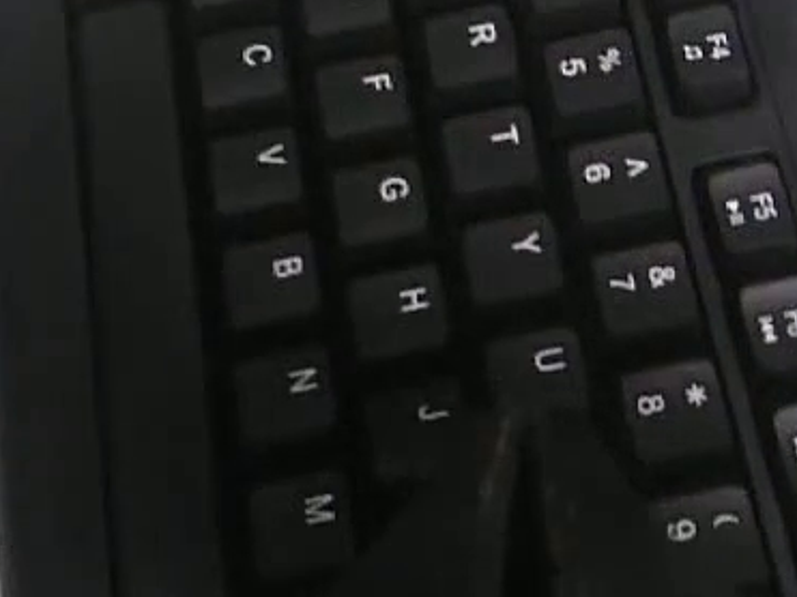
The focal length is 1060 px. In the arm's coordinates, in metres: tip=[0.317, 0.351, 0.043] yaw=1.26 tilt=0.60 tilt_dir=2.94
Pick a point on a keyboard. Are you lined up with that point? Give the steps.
Keyboard: pixel (413, 106)
Spot straight below the gripper: (531, 532)
Gap right in the image ≈ -0.021 m
Gap up in the image ≈ 0.068 m
Image right, in the arm's axes = (cos(yaw), sin(yaw)) = (cos(1.26), sin(1.26)) = (0.306, 0.952)
Image up, in the arm's axes = (-sin(yaw), cos(yaw)) = (-0.952, 0.306)
Move = gap right × image right + gap up × image up = -0.021 × (0.306, 0.952) + 0.068 × (-0.952, 0.306) = (-0.071, 0.001) m
Goal = tip + move = (0.317, 0.351) + (-0.071, 0.001) = (0.246, 0.352) m
Length of the move = √((-0.071)² + 0.001²) = 0.071 m
Lined up (within 0.02 m)? 0.071 ≥ 0.02, so no
